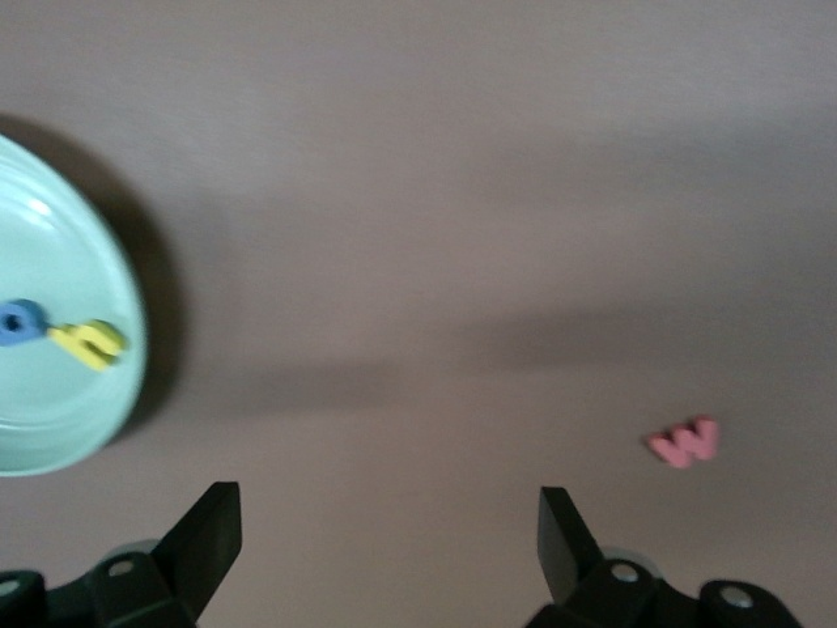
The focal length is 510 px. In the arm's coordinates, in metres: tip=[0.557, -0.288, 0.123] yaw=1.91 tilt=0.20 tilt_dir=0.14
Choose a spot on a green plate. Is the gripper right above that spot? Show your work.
Green plate: pixel (62, 258)
Spot straight below the gripper: (413, 365)
Offset right in the picture ≈ -0.188 m
Offset up in the picture ≈ 0.064 m
Picture right, in the arm's axes = (cos(yaw), sin(yaw)) = (cos(1.91), sin(1.91)) = (-0.333, 0.943)
Picture up, in the arm's axes = (-sin(yaw), cos(yaw)) = (-0.943, -0.333)
Move = offset right × picture right + offset up × picture up = -0.188 × (-0.333, 0.943) + 0.064 × (-0.943, -0.333) = (0.002, -0.199) m
Target = tip + move = (0.557, -0.288) + (0.002, -0.199) = (0.559, -0.487) m
Distance to move = √(0.002² + (-0.199)²) = 0.199 m
Lined up (within 0.02 m)? 0.199 ≥ 0.02, so no
